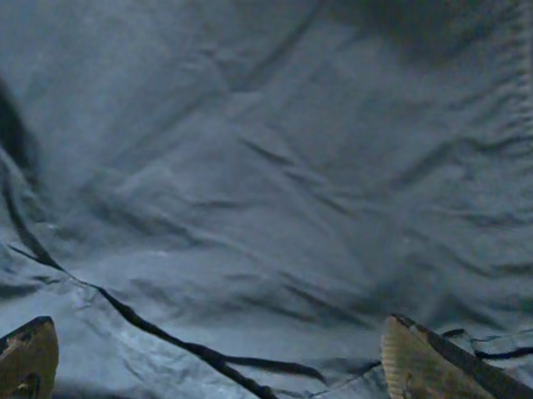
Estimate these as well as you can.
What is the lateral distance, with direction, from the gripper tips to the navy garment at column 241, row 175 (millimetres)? The left/right gap between the gripper fingers and the navy garment at column 241, row 175 measures 13 millimetres right.
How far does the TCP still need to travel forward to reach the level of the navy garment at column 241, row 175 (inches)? The along-axis distance from the fingertips to the navy garment at column 241, row 175 works out to 5.0 inches.
